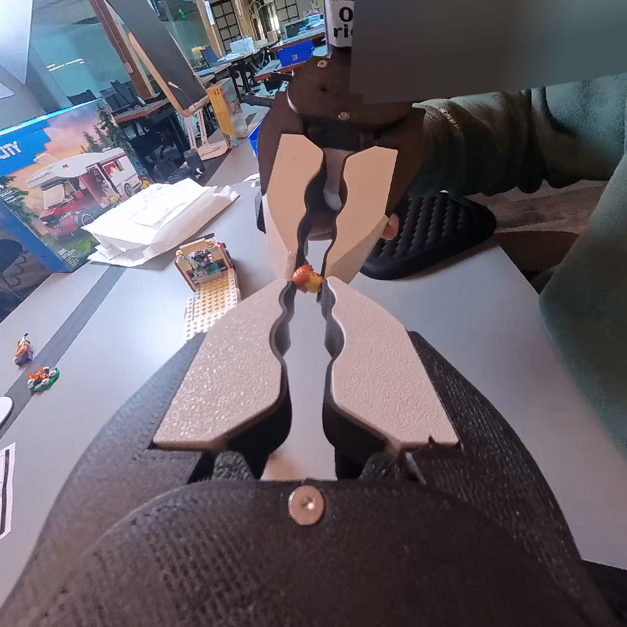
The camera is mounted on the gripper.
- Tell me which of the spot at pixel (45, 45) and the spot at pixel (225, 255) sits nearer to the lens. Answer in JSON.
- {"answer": "spot at pixel (225, 255)"}
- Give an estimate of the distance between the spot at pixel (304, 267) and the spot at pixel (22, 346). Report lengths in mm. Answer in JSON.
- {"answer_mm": 459}
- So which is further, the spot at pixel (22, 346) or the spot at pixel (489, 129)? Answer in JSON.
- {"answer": "spot at pixel (22, 346)"}
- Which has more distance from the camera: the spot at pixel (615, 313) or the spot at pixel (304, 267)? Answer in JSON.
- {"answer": "spot at pixel (615, 313)"}
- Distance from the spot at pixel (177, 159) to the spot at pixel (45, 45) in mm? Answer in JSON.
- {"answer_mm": 2417}
